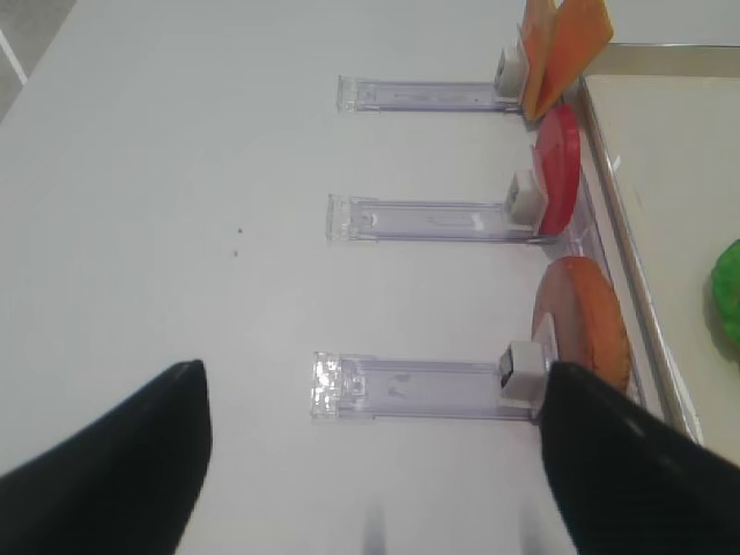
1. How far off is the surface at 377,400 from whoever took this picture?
Roughly 330 mm from the viewpoint.
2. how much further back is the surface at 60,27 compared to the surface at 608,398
The surface at 60,27 sits 465 mm further back.
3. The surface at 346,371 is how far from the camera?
The camera is 341 mm from the surface at 346,371.
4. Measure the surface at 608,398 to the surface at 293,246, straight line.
It's about 314 mm.
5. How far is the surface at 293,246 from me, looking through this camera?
Looks like 395 mm.
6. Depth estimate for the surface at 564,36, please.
It's roughly 420 mm from the lens.
